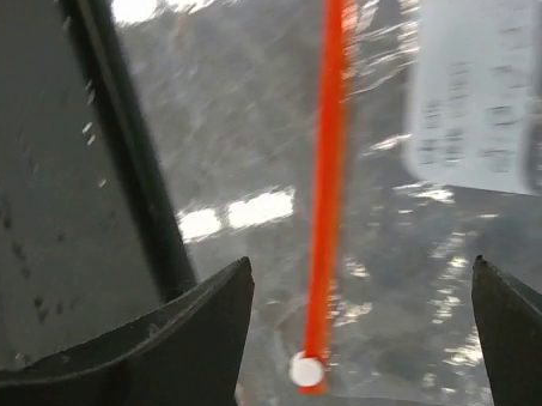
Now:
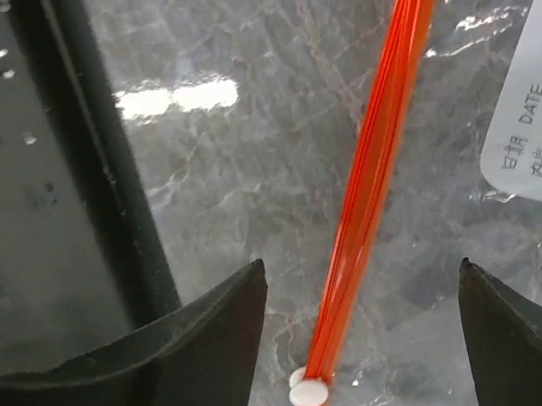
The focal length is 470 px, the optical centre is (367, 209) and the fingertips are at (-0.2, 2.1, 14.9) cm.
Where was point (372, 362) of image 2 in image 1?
[357, 341]
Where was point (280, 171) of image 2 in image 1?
[267, 186]
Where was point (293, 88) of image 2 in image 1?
[270, 125]
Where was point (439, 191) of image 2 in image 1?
[383, 189]
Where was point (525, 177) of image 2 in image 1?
[444, 170]
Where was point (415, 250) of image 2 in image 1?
[375, 238]
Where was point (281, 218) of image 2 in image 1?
[271, 224]
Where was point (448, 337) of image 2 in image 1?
[418, 314]
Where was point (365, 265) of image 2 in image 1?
[337, 253]
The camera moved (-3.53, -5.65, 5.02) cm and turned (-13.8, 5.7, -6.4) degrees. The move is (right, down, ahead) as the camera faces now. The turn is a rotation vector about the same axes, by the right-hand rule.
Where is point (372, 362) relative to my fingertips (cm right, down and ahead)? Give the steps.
In image 1: (357, 341)
Lens distortion: small
Corrected for the turn = (357, 341) rotated by (13.8, -5.7, 6.4) degrees = (303, 221)
Shift in y = 221 - 362 = -141 px
Pixels from centre = 221 - 209 = 12 px
Depth = (focal length * move down - pixels from centre * move ahead) / shift = (470 * (-5.65) - 12 * 5.02) / (-141) = (-2655.5 - 60.24) / (-141) = -2715.74 / (-141) = 19.3 cm
Right of the camera = (x - centre x) * depth / focal length = (372 - 367) * 19.3 / 470 = 0.2 cm
Down from the camera = (y - centre y) * depth / focal length = (362 - 209) * 19.3 / 470 = 6.3 cm
From the fingertips = (right, down, depth) - fingertips = (0.2, 6.3, 19.3) - (-0.2, 2.1, 14.9) = (0.4, 4.2, 4.4) cm
If I closed now, would that point be between the fingertips? no
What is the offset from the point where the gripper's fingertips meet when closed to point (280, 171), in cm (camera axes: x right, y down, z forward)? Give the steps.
In image 1: (267, 186)
Lens distortion: small
Corrected for the turn = (267, 186) rotated by (13.8, -5.7, 6.4) degrees = (221, 52)
Shift in y = 52 - 171 = -119 px
Pixels from centre = 52 - 209 = -157 px
Depth = (focal length * move down - pixels from centre * move ahead) / shift = (470 * (-5.65) - (-157) * 5.02) / (-119) = (-2655.5 - (-788.14)) / (-119) = -1867.36 / (-119) = 15.7 cm
Right of the camera = (x - centre x) * depth / focal length = (280 - 367) * 15.7 / 470 = -2.9 cm
Down from the camera = (y - centre y) * depth / focal length = (171 - 209) * 15.7 / 470 = -1.3 cm
From the fingertips = (right, down, depth) - fingertips = (-2.9, -1.3, 15.7) - (-0.2, 2.1, 14.9) = (-2.7, -3.4, 0.8) cm
If I closed now, would that point be between the fingertips? no
